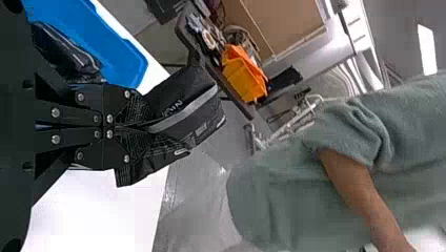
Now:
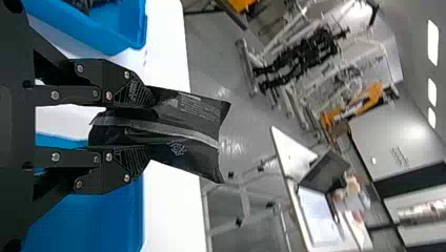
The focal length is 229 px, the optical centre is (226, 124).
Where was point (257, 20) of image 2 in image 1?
[267, 107]
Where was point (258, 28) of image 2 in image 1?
[267, 115]
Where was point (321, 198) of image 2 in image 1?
out of view
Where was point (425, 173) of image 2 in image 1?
out of view
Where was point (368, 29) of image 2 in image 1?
hidden
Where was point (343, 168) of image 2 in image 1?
out of view
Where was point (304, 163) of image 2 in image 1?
out of view
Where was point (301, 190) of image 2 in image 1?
out of view
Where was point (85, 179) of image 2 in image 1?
on the gripper
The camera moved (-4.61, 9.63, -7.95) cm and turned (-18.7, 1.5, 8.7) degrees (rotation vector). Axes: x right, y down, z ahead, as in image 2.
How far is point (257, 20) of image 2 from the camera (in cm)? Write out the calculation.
In image 1: (267, 107)
Lens distortion: small
Corrected for the turn = (267, 107) rotated by (18.7, -1.5, -8.7) degrees = (255, 21)
Shift in x = 255 - 257 = -2 px, too small to triangulate
Depth by eye ≈ 449.3 cm
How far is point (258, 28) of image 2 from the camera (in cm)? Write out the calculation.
In image 1: (267, 115)
Lens distortion: small
Corrected for the turn = (267, 115) rotated by (18.7, -1.5, -8.7) degrees = (256, 31)
Shift in y = 31 - 28 = 3 px, too small to triangulate
Depth by eye ≈ 448.1 cm
